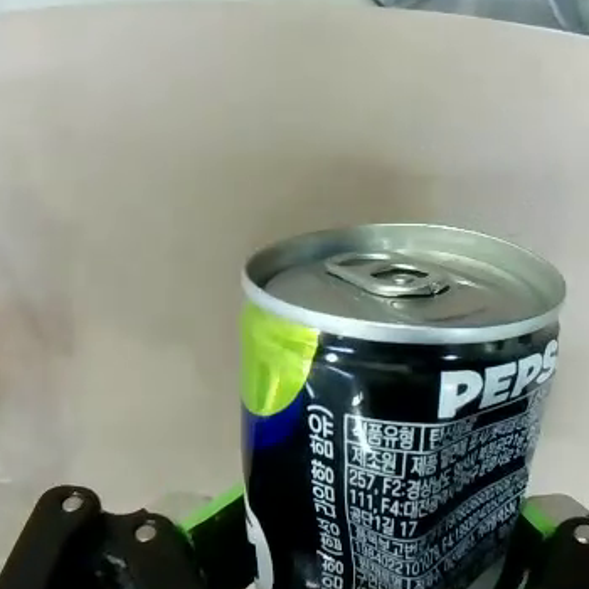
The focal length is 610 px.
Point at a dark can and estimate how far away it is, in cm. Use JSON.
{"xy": [399, 350], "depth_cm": 7.8}
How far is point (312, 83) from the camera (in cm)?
12.9
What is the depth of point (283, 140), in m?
0.133
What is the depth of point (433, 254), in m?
0.108
